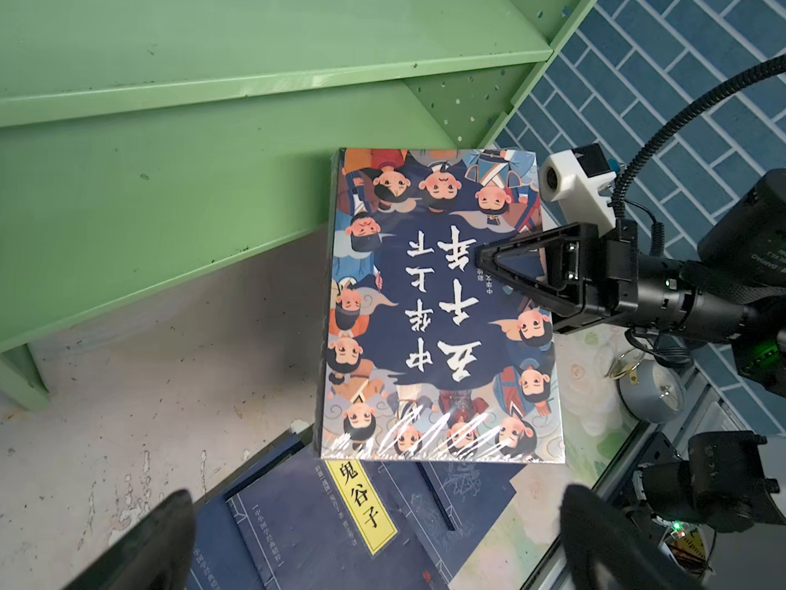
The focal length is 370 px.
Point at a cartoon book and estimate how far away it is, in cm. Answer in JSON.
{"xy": [441, 377], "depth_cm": 26.5}
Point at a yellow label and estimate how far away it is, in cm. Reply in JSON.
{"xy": [374, 521], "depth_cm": 34.8}
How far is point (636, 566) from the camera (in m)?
0.066
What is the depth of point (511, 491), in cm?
43.1
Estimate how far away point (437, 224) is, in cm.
29.6
